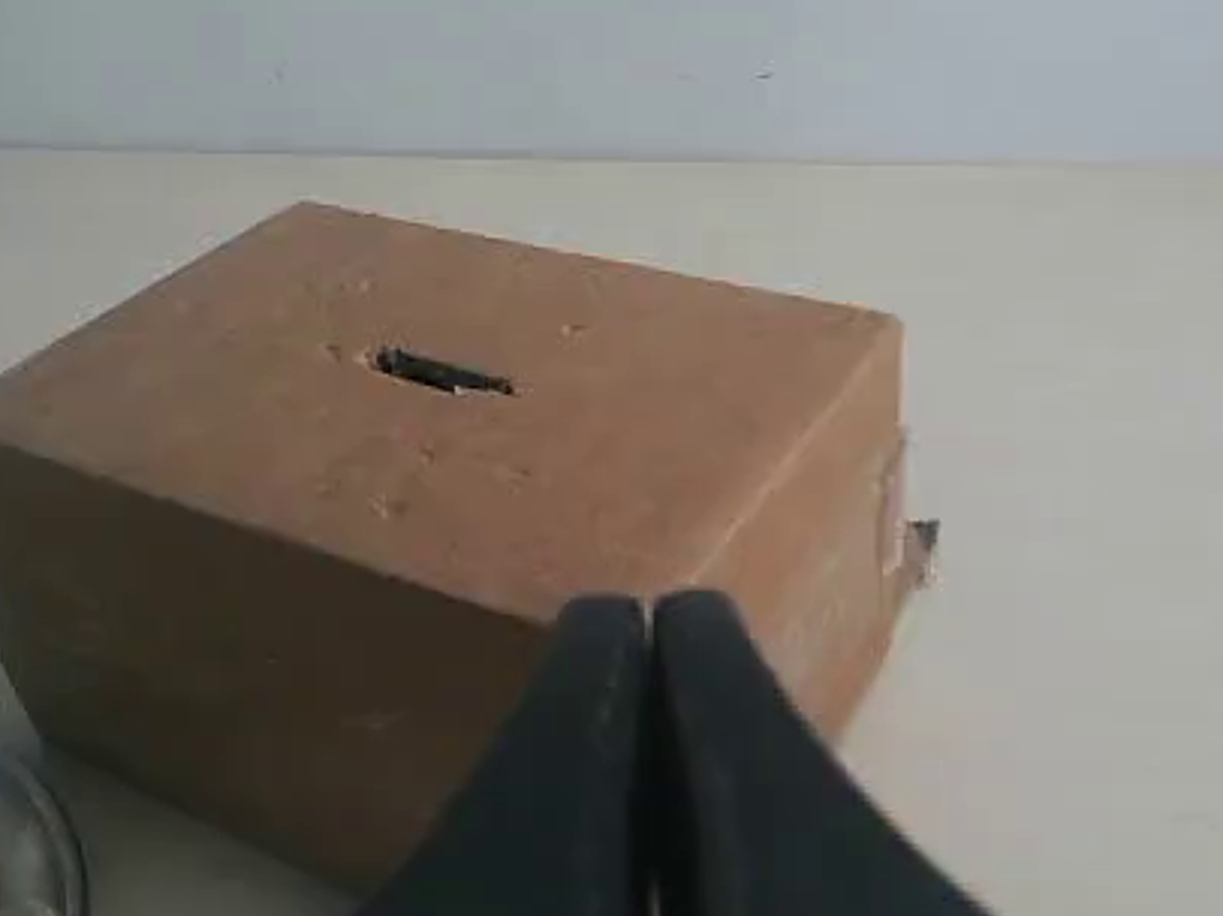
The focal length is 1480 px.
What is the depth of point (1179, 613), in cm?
41.1
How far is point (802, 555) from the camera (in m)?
0.33
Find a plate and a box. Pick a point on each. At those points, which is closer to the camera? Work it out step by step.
Plate: pixel (52, 908), depth ≈ 35.6 cm
Box: pixel (272, 534), depth ≈ 30.1 cm
Compare the depths: 30.1 < 35.6
Answer: box
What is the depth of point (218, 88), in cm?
75.4
